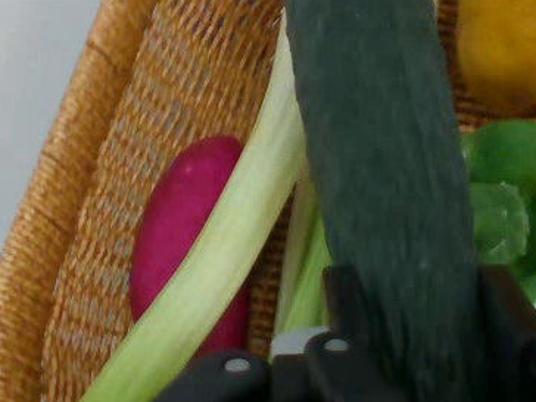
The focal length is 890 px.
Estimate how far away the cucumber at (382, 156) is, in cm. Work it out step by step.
Physical size ≈ 3.3 cm
Edges: (312, 170), (458, 143)
Size in pixels = √((458 − 312)² + (170 − 143)²) = 148 px
Distance = focal length × physical size ÷ size in pixels = 890 × 3.3 ÷ 148 = 19.8 cm
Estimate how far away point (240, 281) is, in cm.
28.5
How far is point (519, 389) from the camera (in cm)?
15.6
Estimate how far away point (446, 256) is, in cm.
18.5
